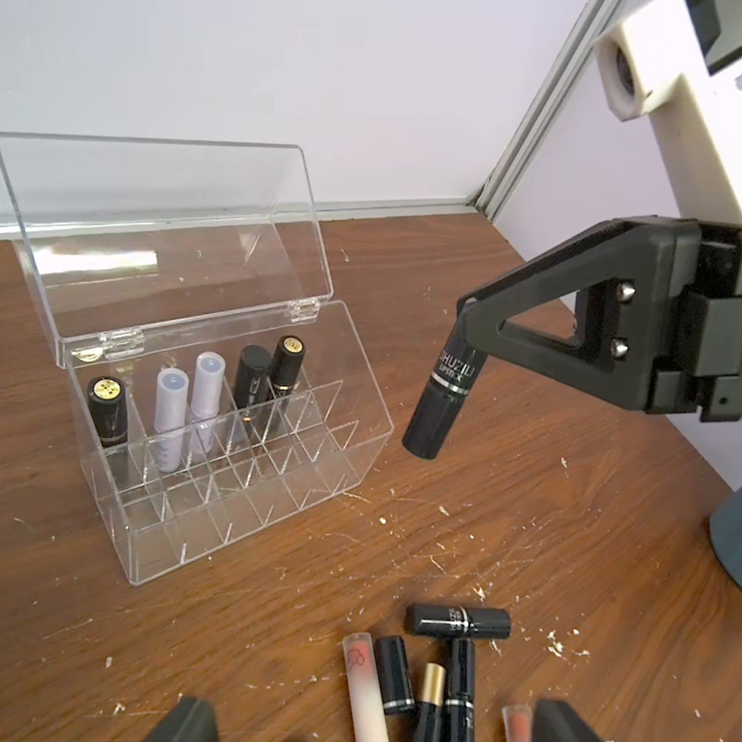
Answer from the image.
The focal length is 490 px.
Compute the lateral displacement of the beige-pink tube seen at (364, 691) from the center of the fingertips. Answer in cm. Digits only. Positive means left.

0.2

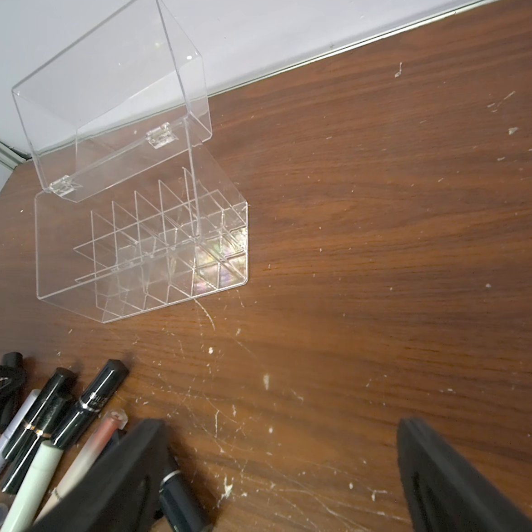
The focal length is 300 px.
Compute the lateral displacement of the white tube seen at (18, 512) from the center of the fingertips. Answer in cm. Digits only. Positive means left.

20.5

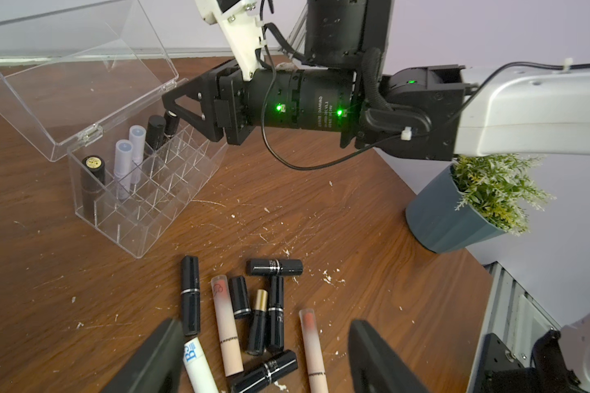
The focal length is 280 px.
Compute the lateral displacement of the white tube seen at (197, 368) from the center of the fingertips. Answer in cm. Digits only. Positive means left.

6.0

